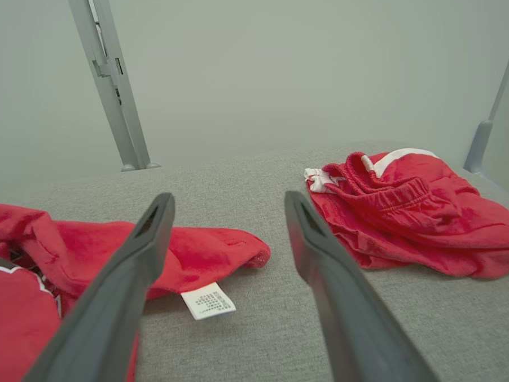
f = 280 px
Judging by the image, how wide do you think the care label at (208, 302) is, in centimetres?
2.6
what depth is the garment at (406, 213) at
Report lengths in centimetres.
20.9
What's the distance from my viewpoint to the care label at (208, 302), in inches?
7.0
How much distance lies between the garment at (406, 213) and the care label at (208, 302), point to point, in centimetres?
16.1
